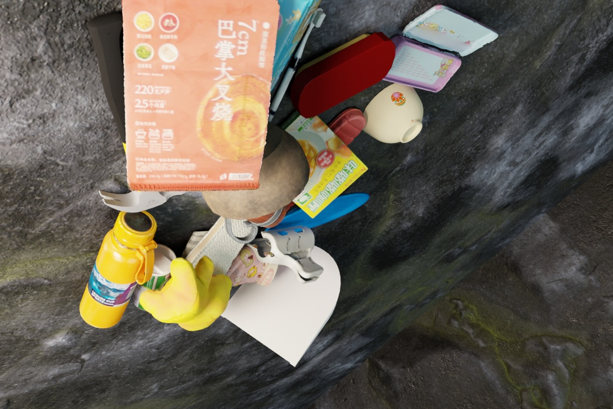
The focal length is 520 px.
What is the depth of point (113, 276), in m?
0.804
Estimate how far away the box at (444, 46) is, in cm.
87.5
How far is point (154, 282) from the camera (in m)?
0.894
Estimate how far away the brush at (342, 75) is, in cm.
78.4
